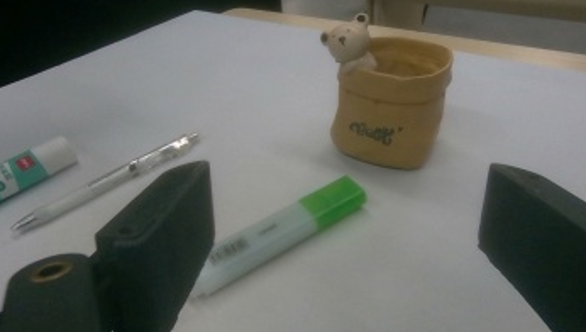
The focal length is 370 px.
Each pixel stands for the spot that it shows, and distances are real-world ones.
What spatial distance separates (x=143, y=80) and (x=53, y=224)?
0.23 metres

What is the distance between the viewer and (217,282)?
205 mm

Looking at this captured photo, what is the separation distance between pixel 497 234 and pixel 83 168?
1.064ft

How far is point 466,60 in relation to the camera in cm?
40.0

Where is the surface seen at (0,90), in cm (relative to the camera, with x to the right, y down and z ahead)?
(-35.2, -9.1, 45.8)

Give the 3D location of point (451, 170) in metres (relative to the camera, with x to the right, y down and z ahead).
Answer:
(0.118, 0.003, 0.267)

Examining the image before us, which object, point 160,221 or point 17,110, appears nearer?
point 160,221

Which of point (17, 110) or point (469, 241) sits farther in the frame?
point (17, 110)

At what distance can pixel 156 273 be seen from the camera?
0.07m

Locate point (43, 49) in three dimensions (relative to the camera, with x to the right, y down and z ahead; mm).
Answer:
(-622, -290, 937)

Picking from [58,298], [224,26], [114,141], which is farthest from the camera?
[224,26]

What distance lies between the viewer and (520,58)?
43.3 cm

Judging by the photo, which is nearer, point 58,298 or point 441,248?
point 58,298

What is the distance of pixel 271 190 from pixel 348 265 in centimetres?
8.4

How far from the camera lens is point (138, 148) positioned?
33.4 centimetres

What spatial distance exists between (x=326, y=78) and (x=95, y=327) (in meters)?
0.38

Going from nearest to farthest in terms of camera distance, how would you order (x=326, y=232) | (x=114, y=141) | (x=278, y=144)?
1. (x=326, y=232)
2. (x=278, y=144)
3. (x=114, y=141)

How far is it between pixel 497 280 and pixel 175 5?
121.5 centimetres

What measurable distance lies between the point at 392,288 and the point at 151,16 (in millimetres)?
1155

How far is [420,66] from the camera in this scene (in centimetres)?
27.2

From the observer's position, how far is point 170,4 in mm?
1146

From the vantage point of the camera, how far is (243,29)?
21.57 inches

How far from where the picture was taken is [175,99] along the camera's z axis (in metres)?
0.40
